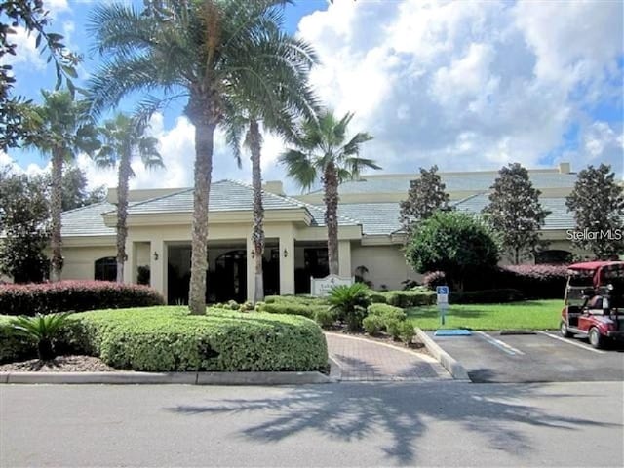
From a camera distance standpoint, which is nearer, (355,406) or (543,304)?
(355,406)

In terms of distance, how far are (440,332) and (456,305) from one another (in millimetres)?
7771

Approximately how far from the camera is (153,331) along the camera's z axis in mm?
9547

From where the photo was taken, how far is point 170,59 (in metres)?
11.6

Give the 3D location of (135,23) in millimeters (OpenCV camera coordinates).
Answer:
(-3854, -4576, 11992)

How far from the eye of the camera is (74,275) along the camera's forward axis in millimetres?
27500

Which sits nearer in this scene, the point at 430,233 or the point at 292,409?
the point at 292,409

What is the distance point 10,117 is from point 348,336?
11.9m

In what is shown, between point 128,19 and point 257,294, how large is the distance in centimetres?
1256

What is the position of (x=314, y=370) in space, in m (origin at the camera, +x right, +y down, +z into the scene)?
(0.04, 2.37, 9.61)

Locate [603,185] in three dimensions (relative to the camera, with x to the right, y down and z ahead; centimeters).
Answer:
(1389, -230, 2628)

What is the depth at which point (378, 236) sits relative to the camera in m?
28.1

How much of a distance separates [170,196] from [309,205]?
833cm

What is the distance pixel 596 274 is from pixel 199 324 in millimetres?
9401

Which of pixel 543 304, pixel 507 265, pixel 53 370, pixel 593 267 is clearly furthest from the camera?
pixel 507 265

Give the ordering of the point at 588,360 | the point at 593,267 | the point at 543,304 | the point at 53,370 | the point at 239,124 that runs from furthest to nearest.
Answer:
1. the point at 543,304
2. the point at 239,124
3. the point at 593,267
4. the point at 588,360
5. the point at 53,370

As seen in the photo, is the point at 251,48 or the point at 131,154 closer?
the point at 251,48

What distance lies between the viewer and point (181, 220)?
78.3 feet

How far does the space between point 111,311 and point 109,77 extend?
17.4 feet

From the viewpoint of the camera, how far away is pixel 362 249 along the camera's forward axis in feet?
93.8

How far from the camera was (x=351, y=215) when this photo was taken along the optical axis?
105 ft

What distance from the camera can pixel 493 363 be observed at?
11.0 meters

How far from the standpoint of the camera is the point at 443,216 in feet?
78.2
